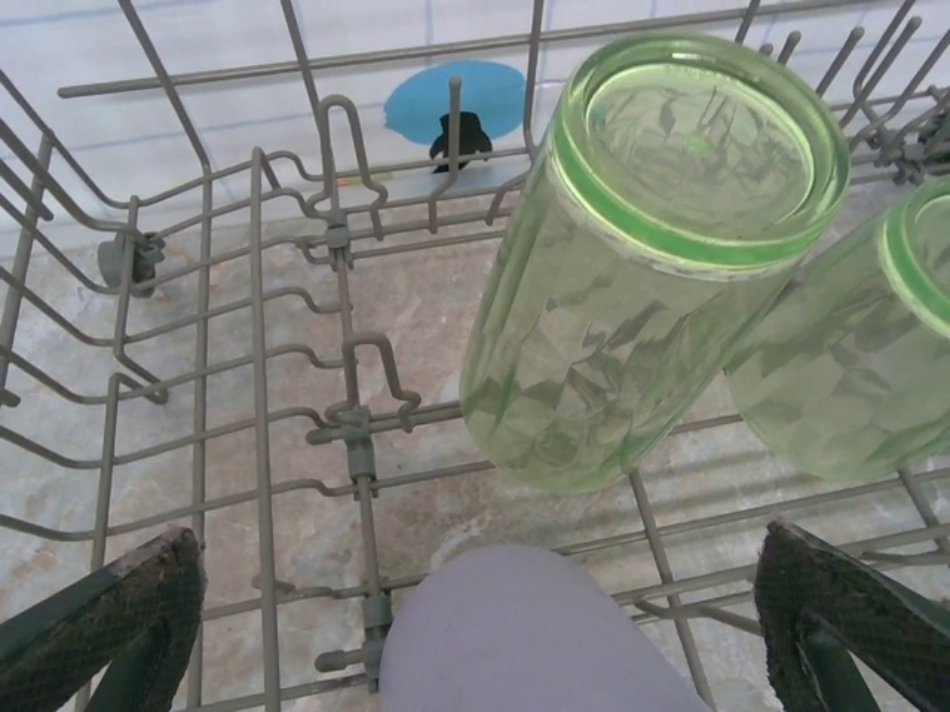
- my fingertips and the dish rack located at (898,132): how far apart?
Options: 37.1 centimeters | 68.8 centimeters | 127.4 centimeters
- 37.1 centimeters
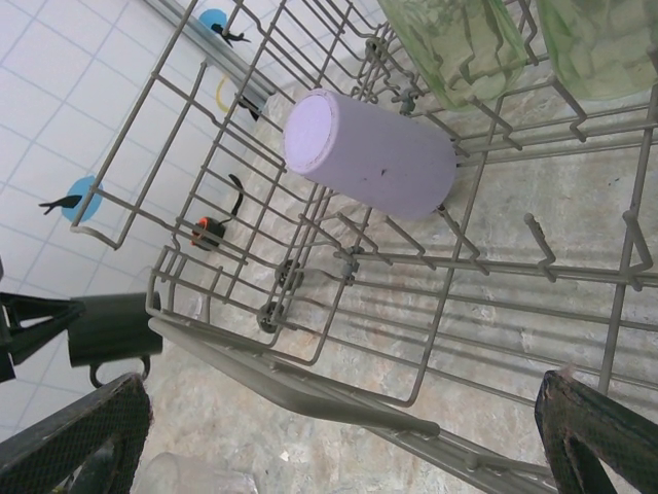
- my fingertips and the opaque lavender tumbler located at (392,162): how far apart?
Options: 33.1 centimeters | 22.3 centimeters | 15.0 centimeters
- 22.3 centimeters
